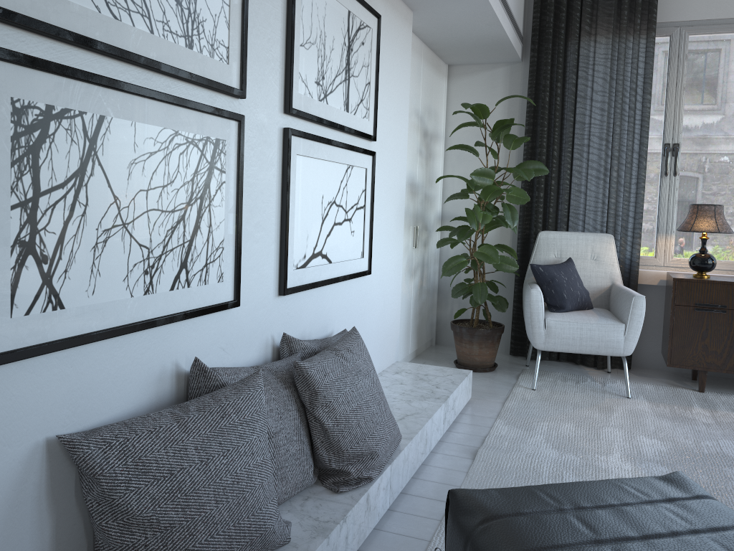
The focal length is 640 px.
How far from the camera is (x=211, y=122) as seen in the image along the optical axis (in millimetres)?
1584

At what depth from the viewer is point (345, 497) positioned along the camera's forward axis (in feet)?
5.53

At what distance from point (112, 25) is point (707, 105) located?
3.56 m

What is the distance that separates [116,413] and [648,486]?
1.13 meters

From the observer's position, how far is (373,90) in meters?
2.63

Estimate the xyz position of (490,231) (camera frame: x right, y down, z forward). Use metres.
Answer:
(0.82, -0.12, 4.20)

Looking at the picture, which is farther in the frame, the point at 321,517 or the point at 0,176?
the point at 321,517

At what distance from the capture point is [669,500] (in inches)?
49.0

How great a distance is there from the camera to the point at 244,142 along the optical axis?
5.77 ft

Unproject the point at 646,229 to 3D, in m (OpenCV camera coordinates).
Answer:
(1.71, -0.12, 3.89)

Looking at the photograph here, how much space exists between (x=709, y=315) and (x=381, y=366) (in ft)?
5.82

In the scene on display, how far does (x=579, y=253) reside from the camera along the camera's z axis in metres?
3.73

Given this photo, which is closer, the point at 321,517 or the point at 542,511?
the point at 542,511

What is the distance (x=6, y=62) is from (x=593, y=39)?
139 inches

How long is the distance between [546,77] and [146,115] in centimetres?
307

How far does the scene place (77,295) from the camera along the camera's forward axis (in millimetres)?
1212

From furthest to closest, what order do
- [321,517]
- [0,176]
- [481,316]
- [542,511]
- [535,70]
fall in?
[481,316], [535,70], [321,517], [542,511], [0,176]

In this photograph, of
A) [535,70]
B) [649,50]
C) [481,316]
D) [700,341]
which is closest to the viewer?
[700,341]

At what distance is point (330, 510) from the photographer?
1.61 m

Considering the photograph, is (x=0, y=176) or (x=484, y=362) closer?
(x=0, y=176)

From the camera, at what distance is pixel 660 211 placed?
151 inches

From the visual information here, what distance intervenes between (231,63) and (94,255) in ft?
2.17

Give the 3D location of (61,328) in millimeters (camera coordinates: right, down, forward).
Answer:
(-567, 146, 1178)
